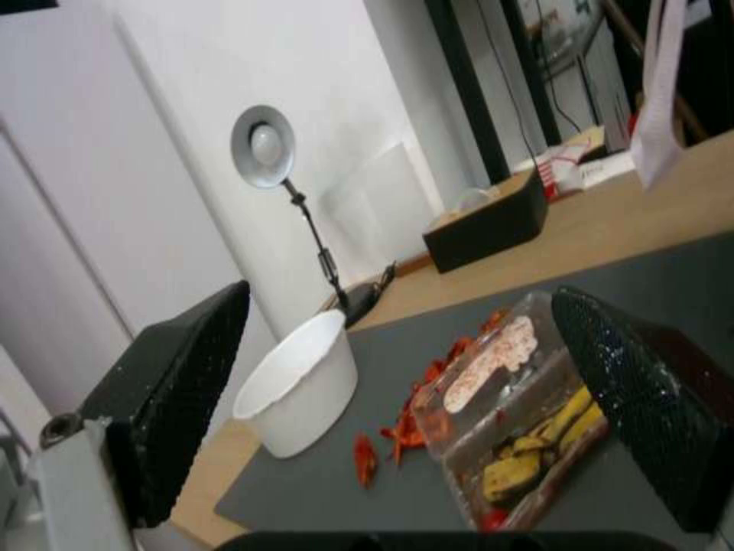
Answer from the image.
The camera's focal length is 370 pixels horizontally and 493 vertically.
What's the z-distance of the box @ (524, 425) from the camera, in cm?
37
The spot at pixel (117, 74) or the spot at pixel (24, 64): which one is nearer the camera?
spot at pixel (24, 64)
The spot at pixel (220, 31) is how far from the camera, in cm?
108
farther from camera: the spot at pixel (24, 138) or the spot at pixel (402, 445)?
spot at pixel (24, 138)
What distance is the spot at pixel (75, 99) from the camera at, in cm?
119
